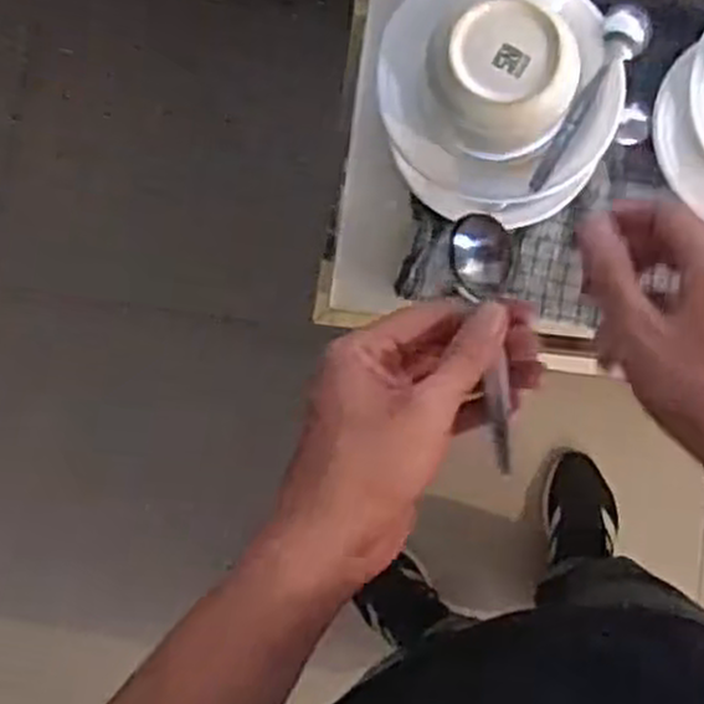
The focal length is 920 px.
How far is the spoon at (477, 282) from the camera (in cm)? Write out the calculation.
Edge pixels: (501, 223), (501, 473)
Actual span across the view ~ 12.5 cm
Span in the image = 473 - 223 = 250 px
Depth = focal length * actual span / span in the image = 920 * 12.5 / 250 = 46.0 cm
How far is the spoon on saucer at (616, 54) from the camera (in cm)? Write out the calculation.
Edge pixels: (626, 3), (537, 193)
Actual span across the view ~ 12.0 cm
Span in the image = sqrt((626 - 537)**2 + (193 - 3)**2) = 210 px
Depth = focal length * actual span / span in the image = 920 * 12.0 / 210 = 52.6 cm
